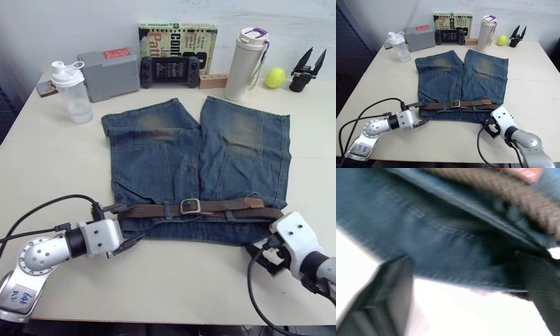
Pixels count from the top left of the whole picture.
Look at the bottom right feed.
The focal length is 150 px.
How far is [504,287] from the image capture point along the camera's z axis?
96 mm

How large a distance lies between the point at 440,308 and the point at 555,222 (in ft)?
0.290

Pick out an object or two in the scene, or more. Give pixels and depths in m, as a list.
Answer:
- belt (519, 194): 0.068 m

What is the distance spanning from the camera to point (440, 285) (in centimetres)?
11.4

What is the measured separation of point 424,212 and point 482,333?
0.101m

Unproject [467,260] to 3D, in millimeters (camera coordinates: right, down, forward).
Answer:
(14, 6, 108)

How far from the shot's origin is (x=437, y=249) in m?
0.111

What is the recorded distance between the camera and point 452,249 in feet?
0.366

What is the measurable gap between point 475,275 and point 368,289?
6.6 cm

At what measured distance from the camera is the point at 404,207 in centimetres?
11.3

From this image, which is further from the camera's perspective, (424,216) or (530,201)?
(424,216)

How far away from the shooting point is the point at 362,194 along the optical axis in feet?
0.371

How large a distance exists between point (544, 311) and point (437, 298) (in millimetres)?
68

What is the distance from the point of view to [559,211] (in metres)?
0.067

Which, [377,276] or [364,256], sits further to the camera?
[364,256]

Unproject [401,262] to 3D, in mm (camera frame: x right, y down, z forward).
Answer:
(-25, 6, 81)

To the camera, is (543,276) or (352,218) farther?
(352,218)

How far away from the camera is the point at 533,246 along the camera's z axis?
7.9cm
